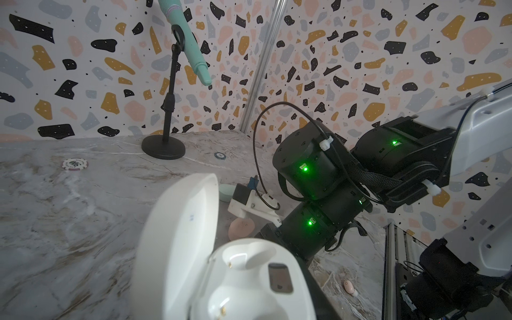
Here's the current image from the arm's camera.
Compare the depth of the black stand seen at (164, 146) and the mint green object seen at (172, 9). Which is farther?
the black stand
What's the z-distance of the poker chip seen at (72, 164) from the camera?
36.5 cm
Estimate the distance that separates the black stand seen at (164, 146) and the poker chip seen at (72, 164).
19.0 cm
